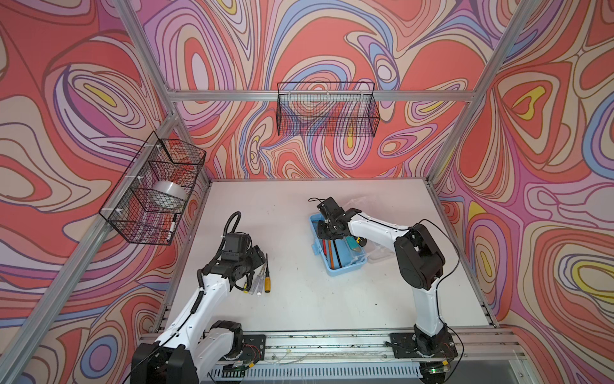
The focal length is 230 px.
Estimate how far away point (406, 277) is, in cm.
56.8
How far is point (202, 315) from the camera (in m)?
0.47
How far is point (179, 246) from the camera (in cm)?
101.9
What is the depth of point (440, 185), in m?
1.22
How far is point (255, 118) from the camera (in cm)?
102.4
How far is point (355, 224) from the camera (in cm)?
67.6
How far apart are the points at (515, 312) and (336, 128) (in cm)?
93.5
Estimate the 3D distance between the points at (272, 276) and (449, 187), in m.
0.92
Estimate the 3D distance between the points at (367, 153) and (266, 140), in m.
0.50
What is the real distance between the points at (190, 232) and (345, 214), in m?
0.76
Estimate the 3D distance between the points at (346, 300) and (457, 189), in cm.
71.8
